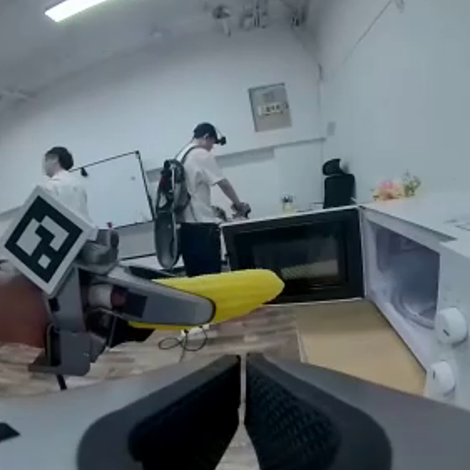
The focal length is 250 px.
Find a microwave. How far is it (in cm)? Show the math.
Position in the image: (315, 248)
Opposite edges: (231, 265), (362, 251)
Span in pixels = √((362 - 231)² + (265 - 251)²) = 132 px
Physical span ≈ 33.8 cm
Distance = focal length × physical span / span in pixels = 250 × 33.8 / 132 = 64.0 cm
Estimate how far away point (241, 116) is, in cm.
299.7
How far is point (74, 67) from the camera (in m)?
2.787
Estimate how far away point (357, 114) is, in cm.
211.4
